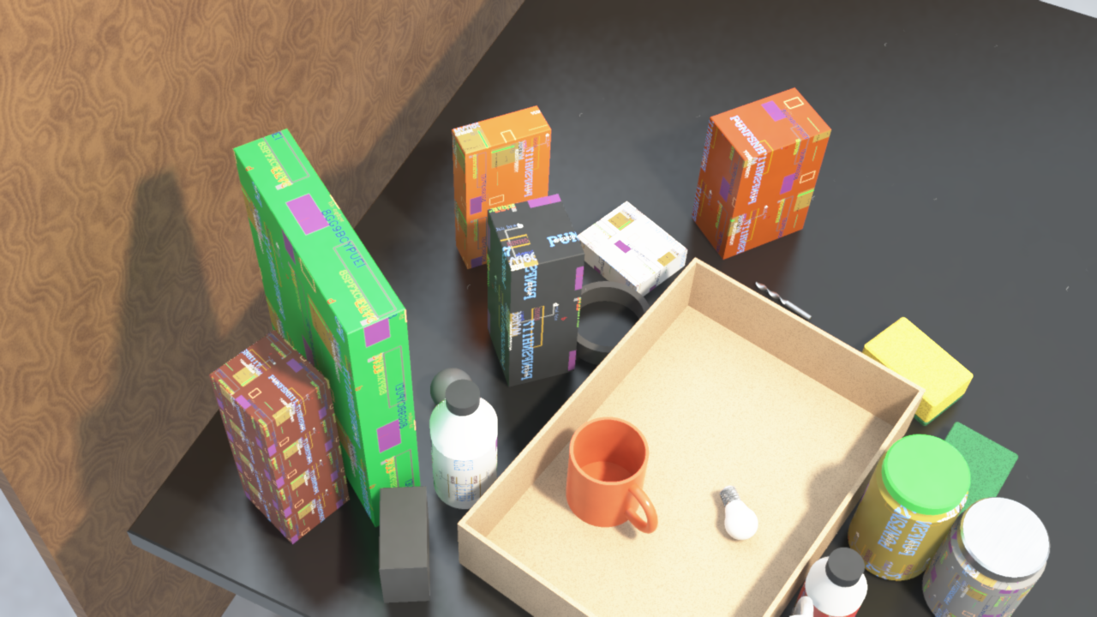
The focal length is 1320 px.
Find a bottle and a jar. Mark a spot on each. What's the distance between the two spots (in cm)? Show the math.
Bottle: at (463, 446), depth: about 115.0 cm
Jar: at (909, 506), depth: about 110.7 cm
Difference in the image plane: about 38.1 cm
Depth difference = 115.0 - 110.7 = 4.3 cm
Total distance = sqrt(difference in the image plane^2 + depth difference^2) = sqrt(38.1^2 + 4.3^2) = 38.3 cm
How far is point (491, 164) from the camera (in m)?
1.29
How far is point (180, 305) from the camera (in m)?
1.40
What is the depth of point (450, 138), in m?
1.52
